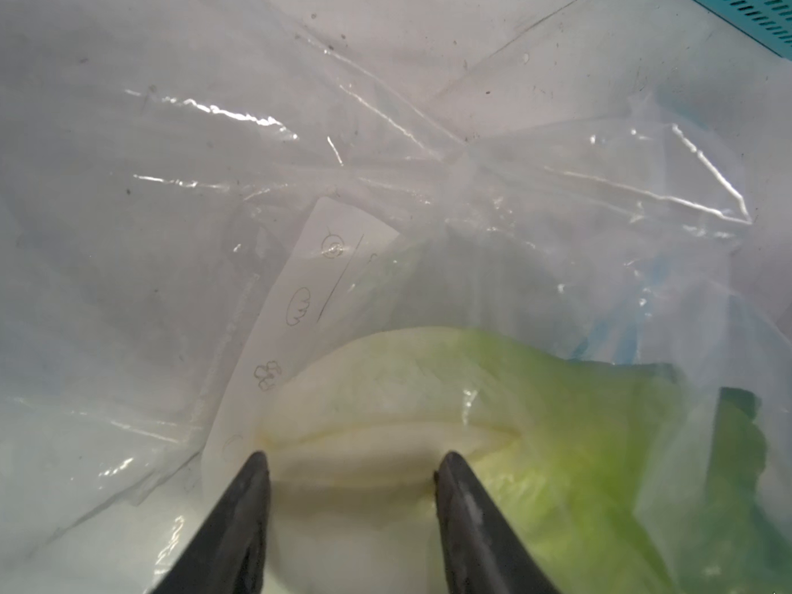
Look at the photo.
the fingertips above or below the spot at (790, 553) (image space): above
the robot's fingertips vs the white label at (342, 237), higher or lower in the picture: lower
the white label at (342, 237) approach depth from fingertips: 7.8 cm
